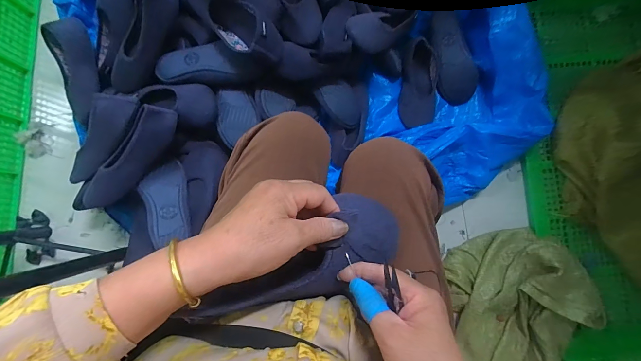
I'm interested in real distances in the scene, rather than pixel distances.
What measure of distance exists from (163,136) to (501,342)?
39.05 inches

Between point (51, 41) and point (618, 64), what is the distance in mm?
1499

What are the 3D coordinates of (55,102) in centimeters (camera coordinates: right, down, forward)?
(-77.6, -22.9, 86.7)

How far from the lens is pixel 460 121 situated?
0.841 m

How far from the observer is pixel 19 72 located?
2.649ft

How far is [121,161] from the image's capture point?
0.606 metres

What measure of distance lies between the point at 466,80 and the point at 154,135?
2.623 feet

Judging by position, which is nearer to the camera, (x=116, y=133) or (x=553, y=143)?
(x=116, y=133)

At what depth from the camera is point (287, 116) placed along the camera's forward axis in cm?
37.6

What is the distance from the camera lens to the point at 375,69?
2.659 feet

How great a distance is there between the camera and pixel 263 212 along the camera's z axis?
0.229 m

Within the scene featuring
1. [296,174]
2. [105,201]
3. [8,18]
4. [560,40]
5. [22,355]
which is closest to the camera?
[22,355]

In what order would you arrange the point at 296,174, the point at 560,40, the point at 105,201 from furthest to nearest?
the point at 560,40 → the point at 105,201 → the point at 296,174

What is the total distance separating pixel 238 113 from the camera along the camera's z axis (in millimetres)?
700

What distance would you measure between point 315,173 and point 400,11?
0.603 m

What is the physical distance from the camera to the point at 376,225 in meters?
0.307

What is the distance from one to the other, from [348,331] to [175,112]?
22.98 inches

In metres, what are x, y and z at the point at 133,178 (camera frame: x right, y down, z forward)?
(-0.400, -0.004, 0.631)

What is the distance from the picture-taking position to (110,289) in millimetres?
197

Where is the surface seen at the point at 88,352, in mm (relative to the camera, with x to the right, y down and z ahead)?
(-148, 110, 189)

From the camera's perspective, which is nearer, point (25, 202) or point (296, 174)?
point (296, 174)

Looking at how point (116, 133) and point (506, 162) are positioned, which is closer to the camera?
point (116, 133)

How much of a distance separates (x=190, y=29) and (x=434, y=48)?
622mm
